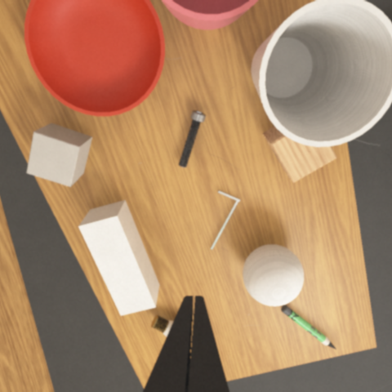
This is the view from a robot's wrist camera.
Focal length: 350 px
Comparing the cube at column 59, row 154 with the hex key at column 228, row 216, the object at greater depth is the hex key.
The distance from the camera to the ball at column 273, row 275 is 30cm.
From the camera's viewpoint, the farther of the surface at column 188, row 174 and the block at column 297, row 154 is the surface at column 188, row 174.
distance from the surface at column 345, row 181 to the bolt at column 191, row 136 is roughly 15cm
